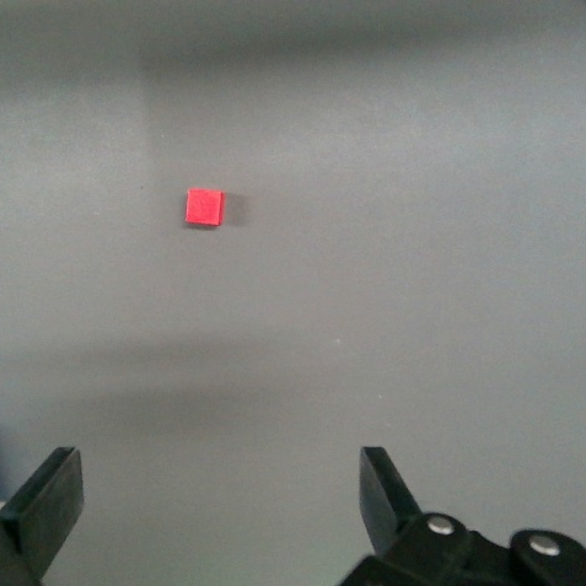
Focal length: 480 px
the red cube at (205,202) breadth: 4.0 centimeters
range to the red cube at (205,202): 52.8 centimeters
